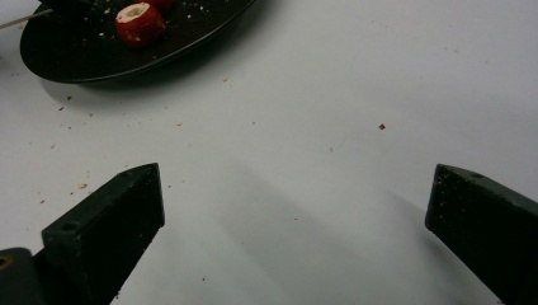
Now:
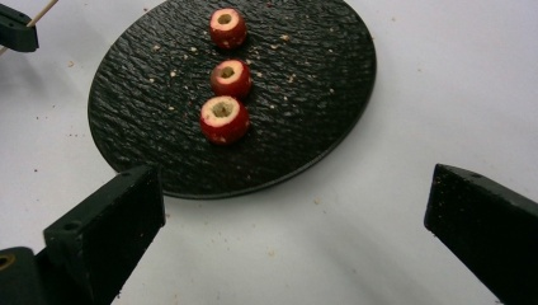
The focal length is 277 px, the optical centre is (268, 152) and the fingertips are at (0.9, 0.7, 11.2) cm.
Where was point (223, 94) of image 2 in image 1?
[139, 2]
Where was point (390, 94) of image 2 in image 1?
out of view
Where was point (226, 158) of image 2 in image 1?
[142, 54]
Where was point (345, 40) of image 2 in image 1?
out of view
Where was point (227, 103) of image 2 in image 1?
[141, 8]
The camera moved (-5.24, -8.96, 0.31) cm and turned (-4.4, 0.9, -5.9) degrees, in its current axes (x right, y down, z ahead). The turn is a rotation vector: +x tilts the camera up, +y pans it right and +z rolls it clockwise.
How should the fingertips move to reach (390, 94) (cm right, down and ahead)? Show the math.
In image 1: out of view, so can't triangulate
Estimated depth ≈ 19.3 cm
Right of the camera = (x - centre x) · depth / focal length = (390 - 268) · 19.3 / 277 = 8.5 cm
Down from the camera = (y - centre y) · depth / focal length = (94 - 152) · 19.3 / 277 = -4.0 cm
From the fingertips = (right, down, depth) - fingertips = (8.5, -4.0, 19.3) - (0.9, 0.7, 11.2) = (7.6, -4.7, 8.1) cm
Between the fingers? no
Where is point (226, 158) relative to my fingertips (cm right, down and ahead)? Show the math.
In image 1: (142, 54)
Lens distortion: small
Without the rotation = (142, 54) rotated by (4.4, -0.9, 5.9) degrees = (145, 15)
Disparity in y = 15 - 158 = -143 px
Pixels from centre = 15 - 152 = -137 px
Depth = (focal length · move down - pixels from centre · move ahead) / disparity = (277 · (-8.96) - (-137) · 0.31) / (-143) = (-2481.92 - (-42.47)) / (-143) = -2439.45 / (-143) = 17.1 cm
Right of the camera = (x - centre x) · depth / focal length = (226 - 268) · 17.1 / 277 = -2.6 cm
Down from the camera = (y - centre y) · depth / focal length = (158 - 152) · 17.1 / 277 = 0.4 cm
From the fingertips = (right, down, depth) - fingertips = (-2.6, 0.4, 17.1) - (0.9, 0.7, 11.2) = (-3.5, -0.3, 5.9) cm
Between the fingers? no
